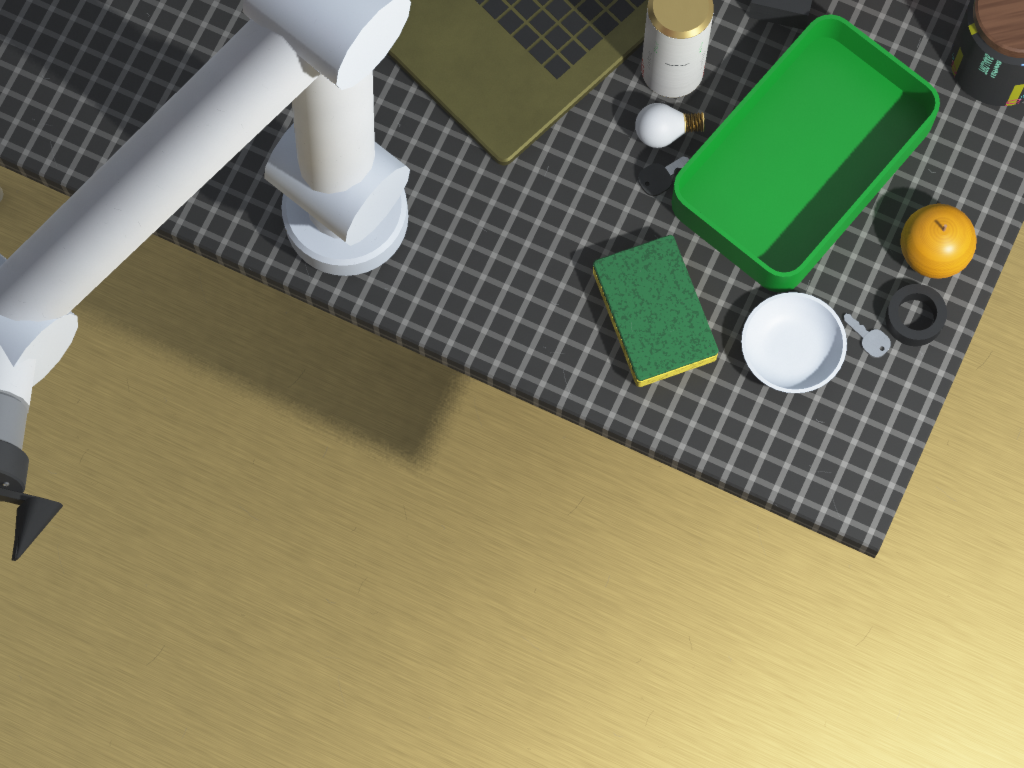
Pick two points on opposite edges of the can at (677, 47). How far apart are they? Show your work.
True size ≈ 5.0 cm
Edge pixels: (644, 44), (706, 50)
Apparent size = √((706 - 644)² + (50 - 44)²) = 62 px
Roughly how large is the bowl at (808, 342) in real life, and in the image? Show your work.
True size ≈ 8.5 cm
Edge pixels: (742, 342), (846, 342)
Apparent size = 846 - 742 = 104 px
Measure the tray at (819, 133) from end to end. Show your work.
True size ≈ 22.2 cm
Edge pixels: (719, 250), (889, 53)
Apparent size = √((889 - 719)² + (250 - 53)²) = 260 px
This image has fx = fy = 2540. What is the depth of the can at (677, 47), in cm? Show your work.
Depth = focal length · true size / apparent size = 2540 · 5.0 / 62 = 204.8 cm
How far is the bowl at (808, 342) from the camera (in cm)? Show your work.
Depth = focal length · true size / apparent size = 2540 · 8.5 / 104 = 207.6 cm
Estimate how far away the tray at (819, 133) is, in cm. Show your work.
Depth = focal length · true size / apparent size = 2540 · 22.2 / 260 = 216.9 cm
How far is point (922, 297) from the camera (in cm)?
209.3
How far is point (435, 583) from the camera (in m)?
2.897
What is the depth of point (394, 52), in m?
2.154
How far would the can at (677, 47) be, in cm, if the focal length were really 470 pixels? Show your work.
Depth = focal length · true size / apparent size = 470 · 5.0 / 62 = 37.9 cm
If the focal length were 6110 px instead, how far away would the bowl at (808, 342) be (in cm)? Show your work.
Depth = focal length · true size / apparent size = 6110 · 8.5 / 104 = 499.4 cm
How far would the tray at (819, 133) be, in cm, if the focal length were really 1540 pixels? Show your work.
Depth = focal length · true size / apparent size = 1540 · 22.2 / 260 = 131.5 cm
